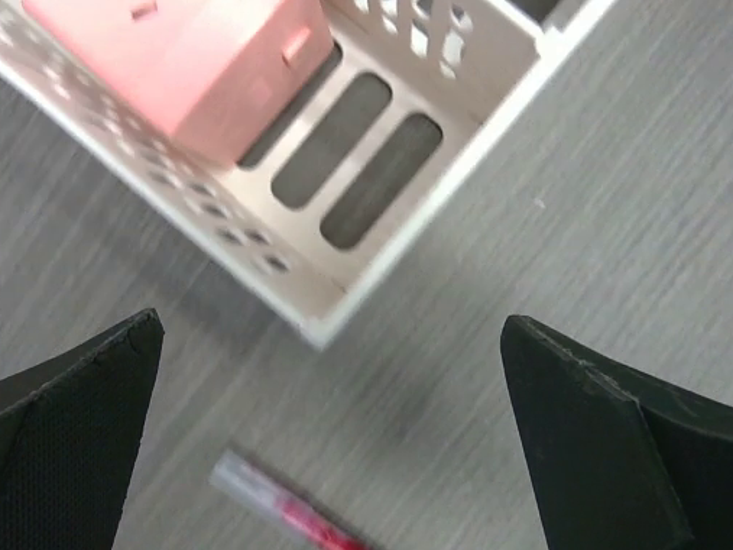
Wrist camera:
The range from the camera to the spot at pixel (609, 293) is 0.207 m.
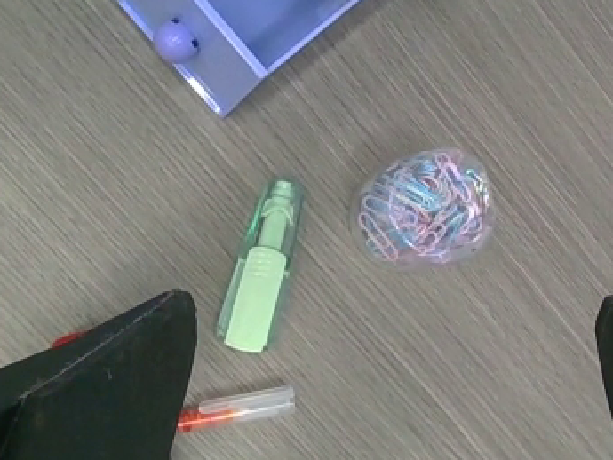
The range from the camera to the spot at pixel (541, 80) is 0.410 m.
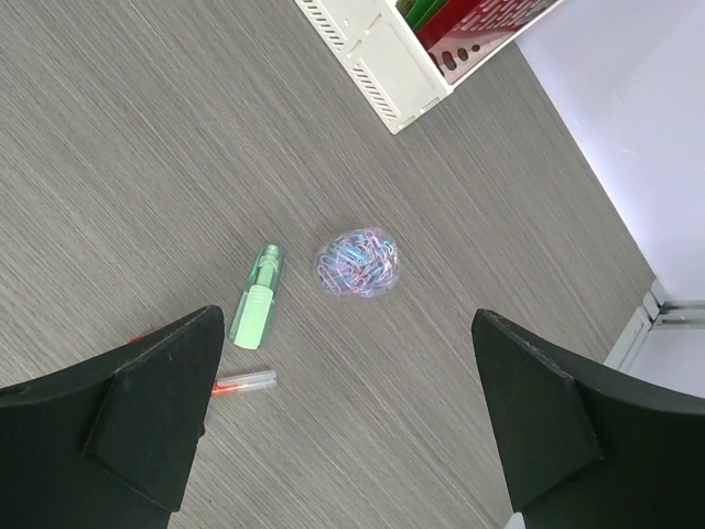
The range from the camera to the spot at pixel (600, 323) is 0.528 m.
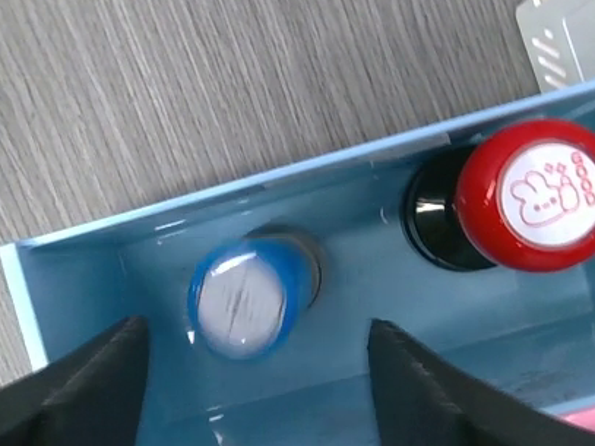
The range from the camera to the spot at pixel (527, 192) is 0.129 m.
